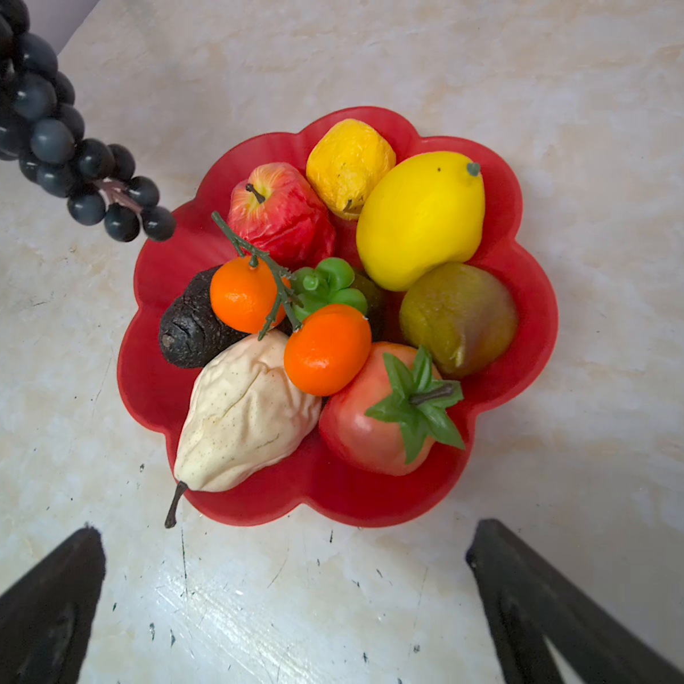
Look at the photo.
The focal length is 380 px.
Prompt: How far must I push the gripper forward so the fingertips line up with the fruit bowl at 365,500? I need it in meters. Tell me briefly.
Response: 0.06 m ahead.

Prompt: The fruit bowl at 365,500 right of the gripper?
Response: yes

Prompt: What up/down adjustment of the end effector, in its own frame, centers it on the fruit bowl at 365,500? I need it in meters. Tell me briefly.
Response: It's 0.06 m down.

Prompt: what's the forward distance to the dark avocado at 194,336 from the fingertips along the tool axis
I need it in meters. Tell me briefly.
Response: Around 0.13 m to go.

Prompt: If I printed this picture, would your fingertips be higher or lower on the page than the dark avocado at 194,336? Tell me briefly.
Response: The fingertips are lower in the picture.

